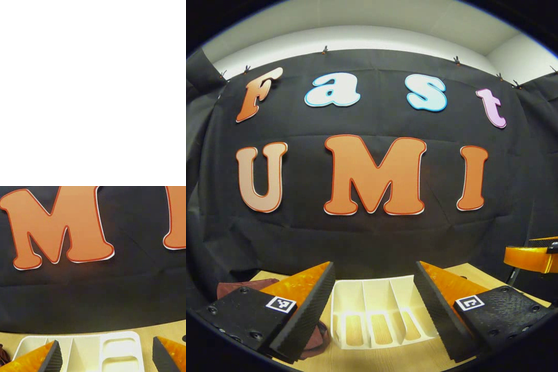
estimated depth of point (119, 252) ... 0.530 meters.
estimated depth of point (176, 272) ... 0.545 meters.
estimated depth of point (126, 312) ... 0.648 meters.
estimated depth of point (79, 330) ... 0.717 meters.
